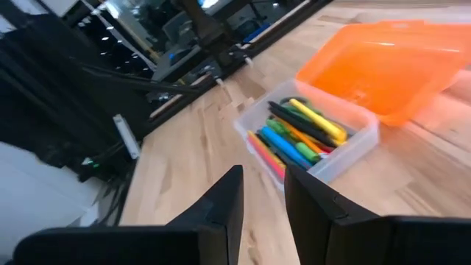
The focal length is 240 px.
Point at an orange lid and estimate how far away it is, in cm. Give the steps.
Location: (388, 62)
Edge pixels: (298, 72), (456, 72)
Span in the image = 456 - 298 = 158 px
Actual span ≈ 22.1 cm
Depth = focal length × actual span / span in the image = 240 × 22.1 / 158 = 33.6 cm
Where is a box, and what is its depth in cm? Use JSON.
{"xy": [341, 110], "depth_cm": 31.2}
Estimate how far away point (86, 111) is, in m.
2.703
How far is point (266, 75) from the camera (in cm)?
58.3
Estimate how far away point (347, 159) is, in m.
0.261
